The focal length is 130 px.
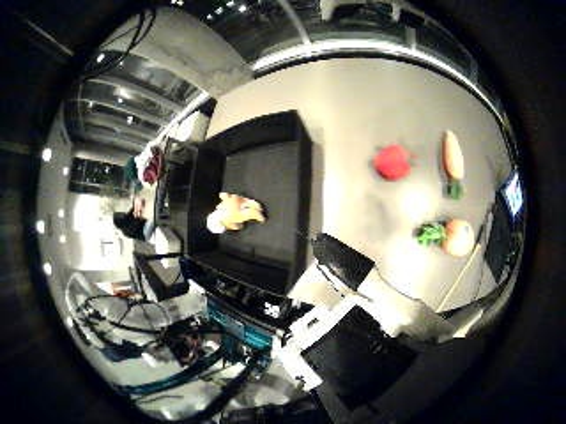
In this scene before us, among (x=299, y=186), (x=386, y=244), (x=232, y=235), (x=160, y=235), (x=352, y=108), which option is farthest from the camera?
(x=160, y=235)

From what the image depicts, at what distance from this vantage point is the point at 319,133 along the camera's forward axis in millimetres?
366

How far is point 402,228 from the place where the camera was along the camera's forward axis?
25.5 cm

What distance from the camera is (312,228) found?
14.15 inches

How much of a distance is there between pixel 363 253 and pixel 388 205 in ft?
0.447

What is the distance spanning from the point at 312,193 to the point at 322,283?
0.256 meters

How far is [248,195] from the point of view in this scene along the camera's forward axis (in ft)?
1.484

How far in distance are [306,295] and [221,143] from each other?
568 millimetres

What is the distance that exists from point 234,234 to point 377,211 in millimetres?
458

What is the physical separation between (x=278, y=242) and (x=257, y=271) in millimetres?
102

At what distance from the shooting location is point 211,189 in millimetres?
471

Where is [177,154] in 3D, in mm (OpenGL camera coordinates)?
(-2143, 1135, -2194)

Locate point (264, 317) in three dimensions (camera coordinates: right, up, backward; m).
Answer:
(-0.056, -0.368, -0.371)

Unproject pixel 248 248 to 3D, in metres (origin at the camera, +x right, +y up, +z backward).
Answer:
(-0.110, -0.133, -0.435)

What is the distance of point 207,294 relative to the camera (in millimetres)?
456

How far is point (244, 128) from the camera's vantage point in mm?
329

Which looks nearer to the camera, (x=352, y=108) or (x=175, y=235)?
(x=352, y=108)

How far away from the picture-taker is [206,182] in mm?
448

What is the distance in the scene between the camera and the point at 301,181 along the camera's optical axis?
257mm

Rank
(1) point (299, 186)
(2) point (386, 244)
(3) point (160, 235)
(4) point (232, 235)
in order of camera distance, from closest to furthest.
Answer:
1. (1) point (299, 186)
2. (2) point (386, 244)
3. (4) point (232, 235)
4. (3) point (160, 235)

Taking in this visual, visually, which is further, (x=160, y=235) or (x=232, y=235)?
(x=160, y=235)

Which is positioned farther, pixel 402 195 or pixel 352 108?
pixel 352 108

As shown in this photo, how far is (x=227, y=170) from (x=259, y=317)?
1.843 ft
